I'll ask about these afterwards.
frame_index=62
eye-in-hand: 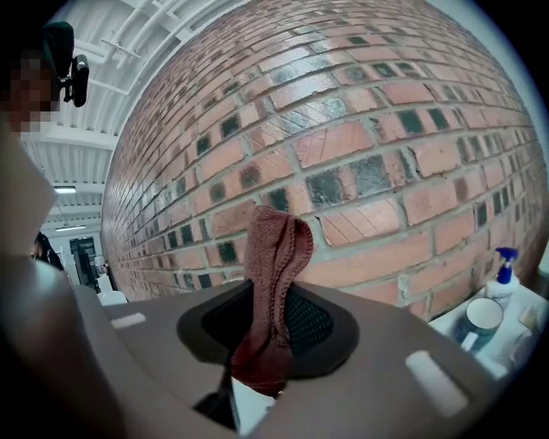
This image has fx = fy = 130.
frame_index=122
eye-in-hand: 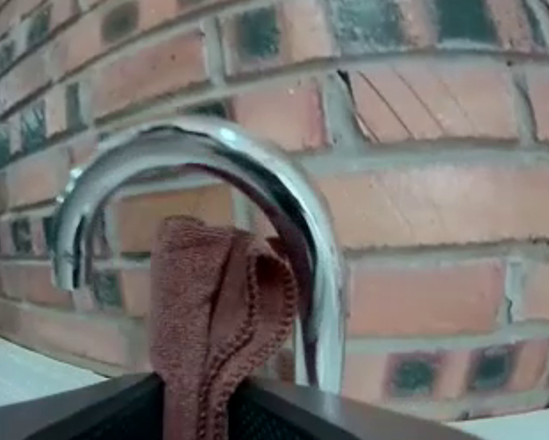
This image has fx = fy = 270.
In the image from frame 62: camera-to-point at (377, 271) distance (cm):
15
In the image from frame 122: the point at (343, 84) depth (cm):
17
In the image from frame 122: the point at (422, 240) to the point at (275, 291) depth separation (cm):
7
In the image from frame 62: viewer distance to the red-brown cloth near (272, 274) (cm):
9
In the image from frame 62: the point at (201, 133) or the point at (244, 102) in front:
point at (244, 102)
